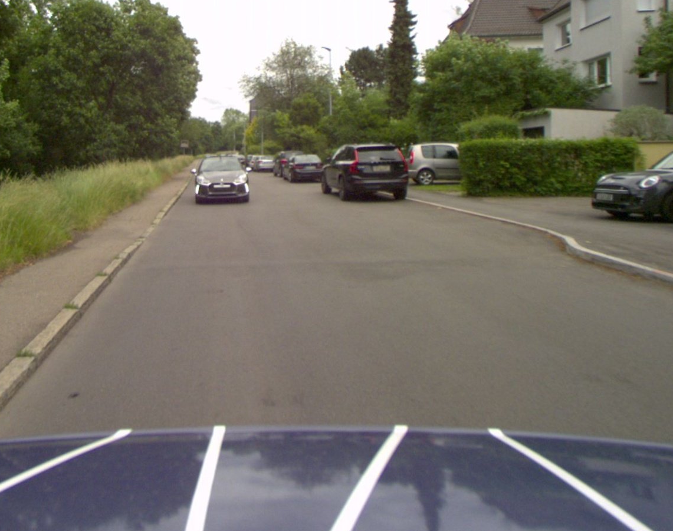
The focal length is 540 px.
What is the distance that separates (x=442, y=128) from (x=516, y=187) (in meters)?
8.08

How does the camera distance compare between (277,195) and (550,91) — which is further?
(550,91)

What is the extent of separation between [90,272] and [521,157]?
511 inches

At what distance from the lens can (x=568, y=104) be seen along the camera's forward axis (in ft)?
79.7

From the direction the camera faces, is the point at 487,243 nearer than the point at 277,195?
Yes

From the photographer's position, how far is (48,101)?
2955 centimetres

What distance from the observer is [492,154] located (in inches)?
635

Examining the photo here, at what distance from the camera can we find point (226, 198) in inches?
649

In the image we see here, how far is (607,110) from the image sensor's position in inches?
990

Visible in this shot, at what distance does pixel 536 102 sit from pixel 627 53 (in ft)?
12.3

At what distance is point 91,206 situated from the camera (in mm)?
11129

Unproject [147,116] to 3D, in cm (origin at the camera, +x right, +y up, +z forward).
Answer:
(-1101, 846, 2881)

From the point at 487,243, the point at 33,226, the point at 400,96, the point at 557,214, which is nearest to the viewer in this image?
the point at 33,226

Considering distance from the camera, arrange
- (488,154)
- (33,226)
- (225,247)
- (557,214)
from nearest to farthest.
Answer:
(33,226), (225,247), (557,214), (488,154)

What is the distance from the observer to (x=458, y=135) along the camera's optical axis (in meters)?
23.7

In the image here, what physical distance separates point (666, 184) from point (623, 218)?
883 millimetres

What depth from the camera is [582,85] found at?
24.3 metres

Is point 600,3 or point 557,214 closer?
point 557,214

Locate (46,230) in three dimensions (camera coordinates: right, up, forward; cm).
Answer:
(-440, 46, 749)

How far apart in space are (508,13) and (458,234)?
3490cm

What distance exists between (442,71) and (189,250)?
19.2 meters

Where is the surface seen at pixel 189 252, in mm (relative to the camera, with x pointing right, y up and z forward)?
(-2531, 185, 8911)

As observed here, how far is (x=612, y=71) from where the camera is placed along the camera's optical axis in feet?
81.9
